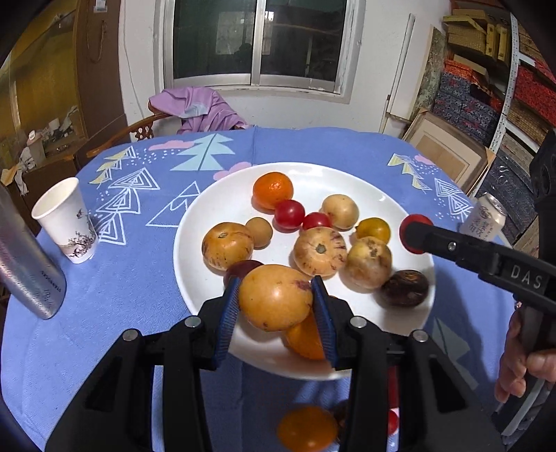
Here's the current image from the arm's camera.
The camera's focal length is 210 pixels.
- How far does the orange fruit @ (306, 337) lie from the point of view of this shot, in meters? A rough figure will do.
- About 0.12 meters
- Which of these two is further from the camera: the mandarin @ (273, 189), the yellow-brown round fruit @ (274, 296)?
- The mandarin
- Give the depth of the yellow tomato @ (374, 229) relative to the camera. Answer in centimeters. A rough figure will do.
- About 20 centimeters
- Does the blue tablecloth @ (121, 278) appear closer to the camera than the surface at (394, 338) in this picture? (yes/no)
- No
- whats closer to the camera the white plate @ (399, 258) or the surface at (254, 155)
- The white plate @ (399, 258)
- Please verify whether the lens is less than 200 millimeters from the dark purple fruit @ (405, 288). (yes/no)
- Yes
